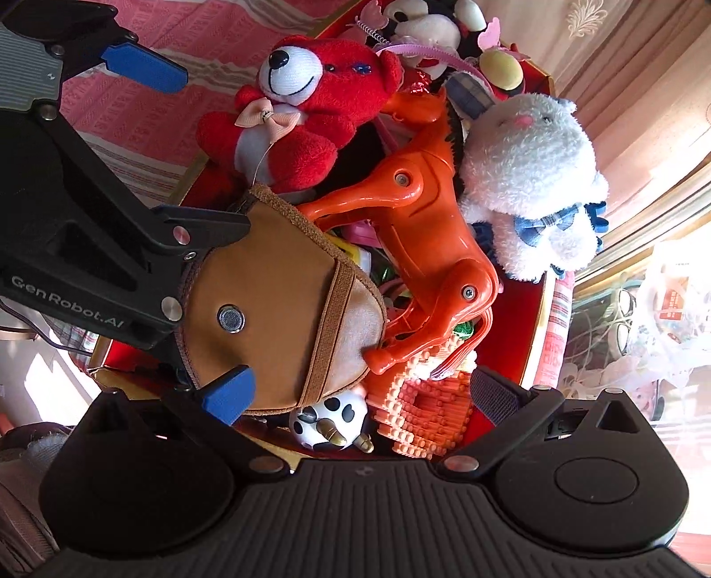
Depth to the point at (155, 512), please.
3.7 centimeters
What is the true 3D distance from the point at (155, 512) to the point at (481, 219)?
22.2 centimeters
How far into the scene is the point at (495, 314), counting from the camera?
25.3 centimeters
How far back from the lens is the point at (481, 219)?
21.0 centimeters
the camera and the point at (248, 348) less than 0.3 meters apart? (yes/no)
Yes
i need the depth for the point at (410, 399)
23.1 centimeters
